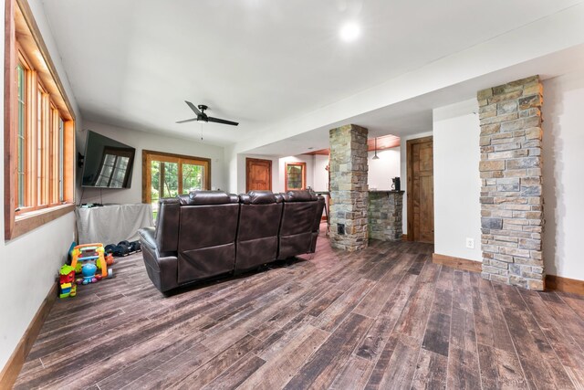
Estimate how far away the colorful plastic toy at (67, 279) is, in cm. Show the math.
Endpoints: (66, 264), (68, 297)
True span ≈ 31.8 cm
Apparent span = sqrt((68 - 66)^2 + (297 - 264)^2) = 33 px
Focal length ≈ 230 px
Depth = focal length * true span / apparent span = 230 * 31.8 / 33 = 221.6 cm
